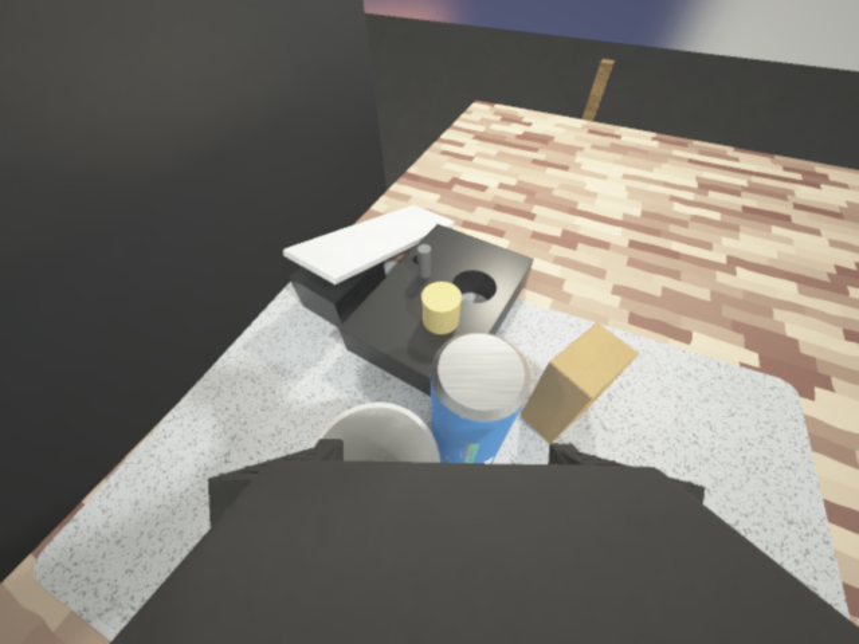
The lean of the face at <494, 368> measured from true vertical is 90 degrees.
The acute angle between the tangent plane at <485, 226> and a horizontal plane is 0 degrees.
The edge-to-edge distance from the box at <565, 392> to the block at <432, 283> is 0.055 meters.
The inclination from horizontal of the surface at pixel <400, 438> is 82 degrees.
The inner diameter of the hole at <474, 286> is 0.046 meters.
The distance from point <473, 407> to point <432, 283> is 0.157 meters.
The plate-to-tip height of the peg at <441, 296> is 0.033 meters.
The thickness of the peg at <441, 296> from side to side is 0.034 meters.
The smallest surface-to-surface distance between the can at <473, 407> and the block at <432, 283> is 0.007 meters.
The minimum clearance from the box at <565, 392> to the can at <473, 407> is 0.032 meters.
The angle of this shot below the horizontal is 53 degrees.
